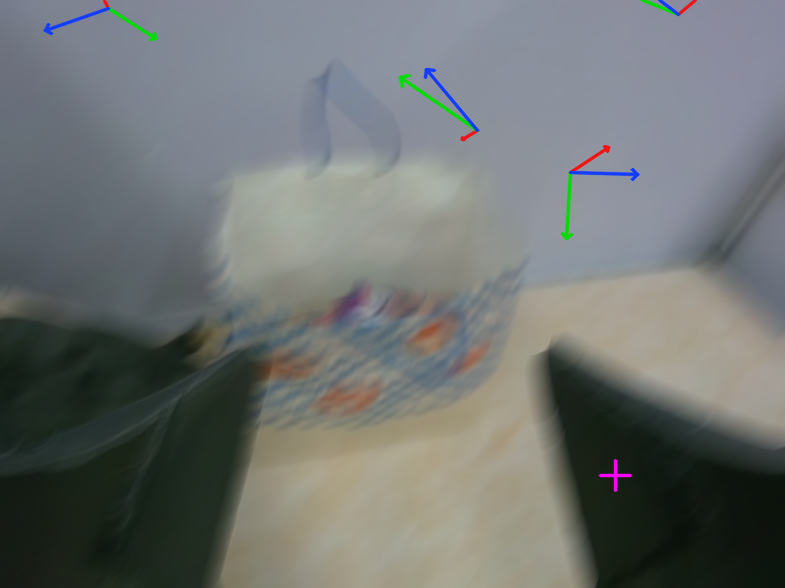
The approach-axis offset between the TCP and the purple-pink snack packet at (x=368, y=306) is 264 mm.
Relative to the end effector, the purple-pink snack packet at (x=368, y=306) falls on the left.
